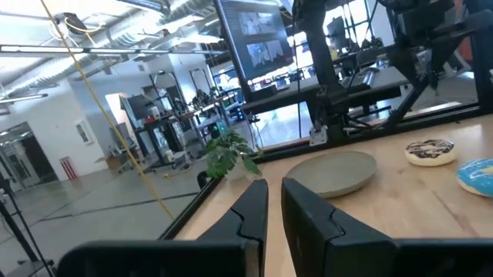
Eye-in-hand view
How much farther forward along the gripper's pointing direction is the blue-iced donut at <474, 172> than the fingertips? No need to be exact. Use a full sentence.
The remaining forward travel before the fingers are even with the blue-iced donut at <474, 172> is 23 centimeters.
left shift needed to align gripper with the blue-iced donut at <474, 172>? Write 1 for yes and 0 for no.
0
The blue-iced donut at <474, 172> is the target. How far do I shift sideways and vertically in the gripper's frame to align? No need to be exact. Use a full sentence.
The sideways and vertical offset from the gripper's axis to the blue-iced donut at <474, 172> is 33 centimeters to the right and 11 centimeters down.
